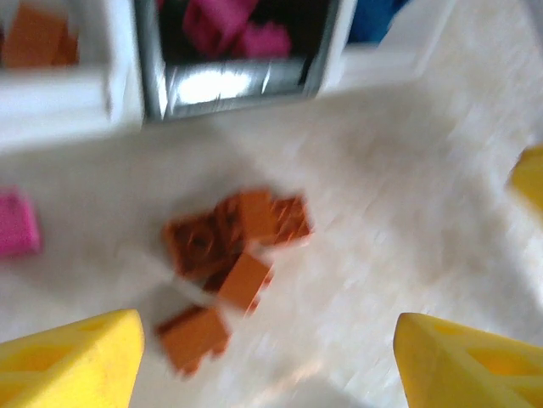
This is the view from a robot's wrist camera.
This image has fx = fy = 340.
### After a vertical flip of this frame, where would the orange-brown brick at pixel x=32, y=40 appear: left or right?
left

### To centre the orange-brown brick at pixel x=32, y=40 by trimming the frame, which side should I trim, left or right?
right

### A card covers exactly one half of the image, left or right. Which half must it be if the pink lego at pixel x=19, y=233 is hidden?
left

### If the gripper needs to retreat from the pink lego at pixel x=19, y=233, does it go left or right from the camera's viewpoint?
right

